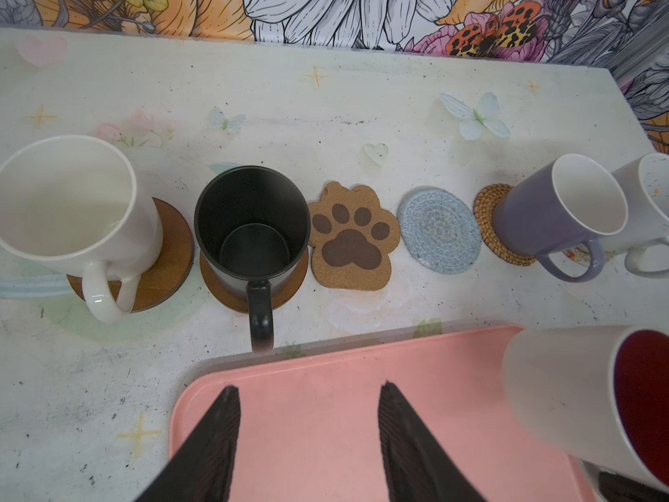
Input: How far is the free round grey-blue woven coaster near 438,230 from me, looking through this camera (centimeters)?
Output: The depth is 35 cm.
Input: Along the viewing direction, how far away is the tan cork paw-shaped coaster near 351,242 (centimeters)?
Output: 32 cm.
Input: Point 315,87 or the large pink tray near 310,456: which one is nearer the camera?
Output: The large pink tray near 310,456 sits closer.
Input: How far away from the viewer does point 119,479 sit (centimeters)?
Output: Approximately 21 cm.
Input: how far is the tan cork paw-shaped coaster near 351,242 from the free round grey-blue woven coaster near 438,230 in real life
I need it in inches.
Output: Straight line: 4 in.
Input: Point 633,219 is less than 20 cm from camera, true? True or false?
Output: false
